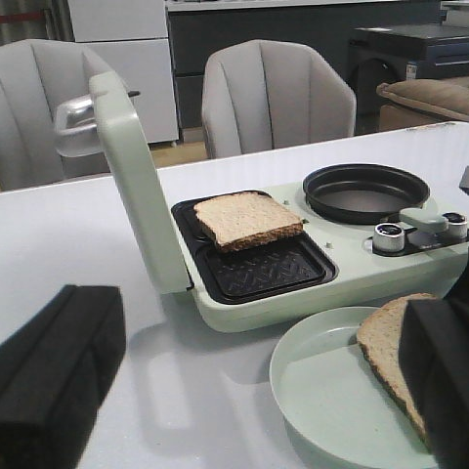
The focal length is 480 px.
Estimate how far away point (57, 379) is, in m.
0.070
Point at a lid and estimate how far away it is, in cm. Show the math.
Pixel: (119, 129)
Endpoints: (119, 190), (158, 176)
Span in the image = √((158 − 119)² + (190 − 176)²) = 41 px
Physical span ≈ 3.1 cm
Depth = focal length × physical span / span in the image = 480 × 3.1 / 41 = 36.3 cm
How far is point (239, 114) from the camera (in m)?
1.434
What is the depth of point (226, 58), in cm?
141.3
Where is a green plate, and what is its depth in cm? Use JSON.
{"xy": [329, 396], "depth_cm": 41.4}
